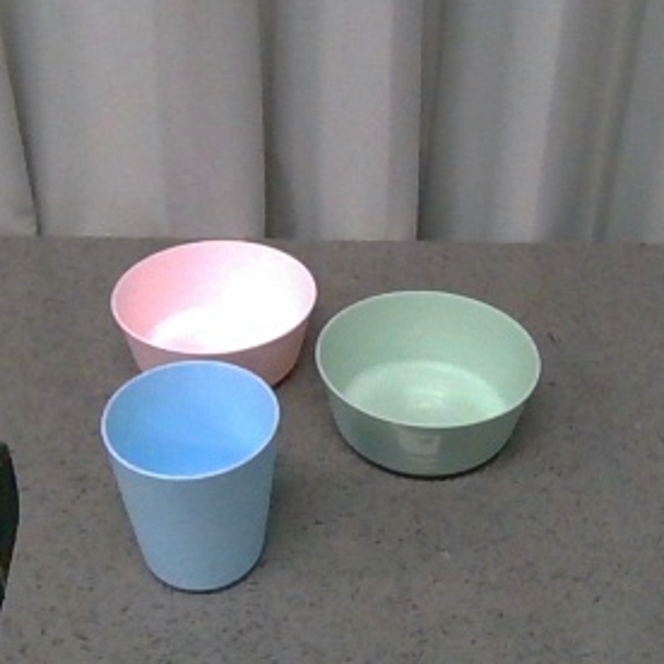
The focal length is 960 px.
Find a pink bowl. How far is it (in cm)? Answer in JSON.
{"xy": [232, 301], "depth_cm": 61.7}
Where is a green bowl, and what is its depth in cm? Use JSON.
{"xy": [431, 374], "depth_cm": 56.1}
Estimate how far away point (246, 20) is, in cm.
64.0
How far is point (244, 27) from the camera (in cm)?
64.2
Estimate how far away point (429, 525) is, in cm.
46.7
